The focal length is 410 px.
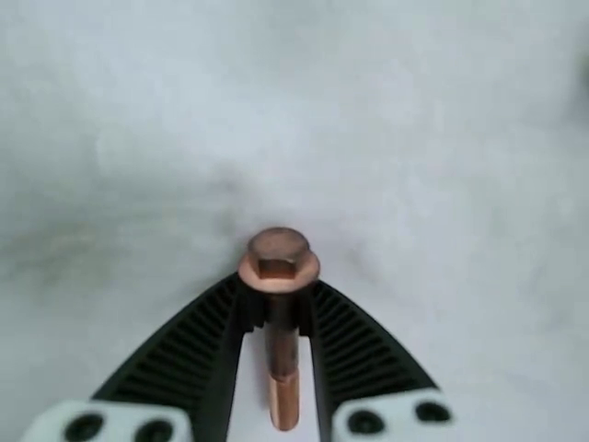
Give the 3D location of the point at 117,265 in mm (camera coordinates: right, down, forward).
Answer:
(-50, 13, 117)

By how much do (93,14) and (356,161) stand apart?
0.067m

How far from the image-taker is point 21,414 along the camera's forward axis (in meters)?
0.145

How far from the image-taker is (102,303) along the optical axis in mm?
123

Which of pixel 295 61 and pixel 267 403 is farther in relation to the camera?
pixel 267 403

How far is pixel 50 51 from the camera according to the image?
0.302ft

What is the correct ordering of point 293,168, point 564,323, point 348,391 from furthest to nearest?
point 564,323, point 293,168, point 348,391

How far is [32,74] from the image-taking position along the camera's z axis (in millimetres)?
94

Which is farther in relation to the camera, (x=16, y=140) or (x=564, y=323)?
(x=564, y=323)

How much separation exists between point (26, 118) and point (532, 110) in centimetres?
12.0

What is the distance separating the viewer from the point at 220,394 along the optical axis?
0.300ft

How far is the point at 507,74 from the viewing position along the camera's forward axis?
0.095 metres

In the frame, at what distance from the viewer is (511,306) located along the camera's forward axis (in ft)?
0.407

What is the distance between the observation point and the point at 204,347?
9.5 cm

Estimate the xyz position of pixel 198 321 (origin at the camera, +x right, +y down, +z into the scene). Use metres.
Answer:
(-0.024, 0.025, 0.103)

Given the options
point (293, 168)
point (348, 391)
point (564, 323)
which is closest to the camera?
point (348, 391)

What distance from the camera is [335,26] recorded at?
9.0cm

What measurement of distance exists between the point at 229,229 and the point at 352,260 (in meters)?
0.035

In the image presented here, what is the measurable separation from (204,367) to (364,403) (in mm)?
35

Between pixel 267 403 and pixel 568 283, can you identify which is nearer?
pixel 568 283

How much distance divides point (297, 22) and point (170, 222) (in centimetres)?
5.9

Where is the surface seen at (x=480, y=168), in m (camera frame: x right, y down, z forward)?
(0.047, -0.013, 0.105)
